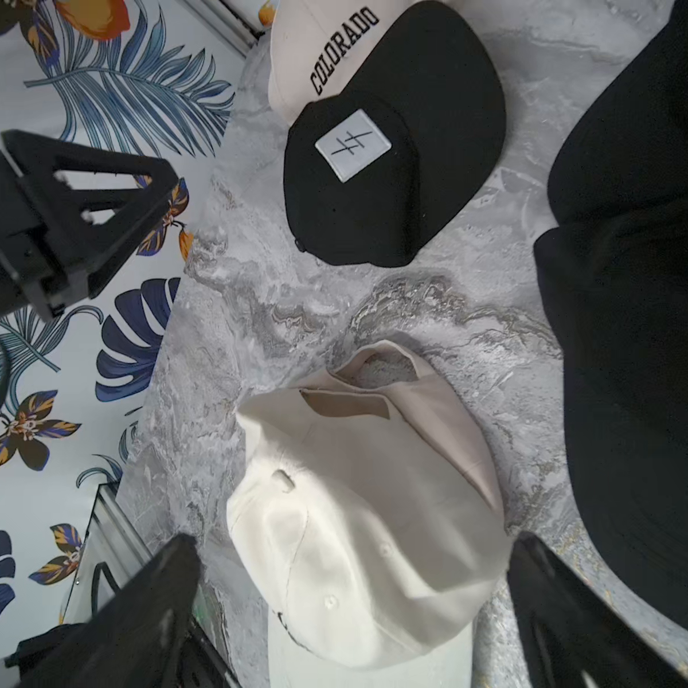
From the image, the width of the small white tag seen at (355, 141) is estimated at 4.9 cm.
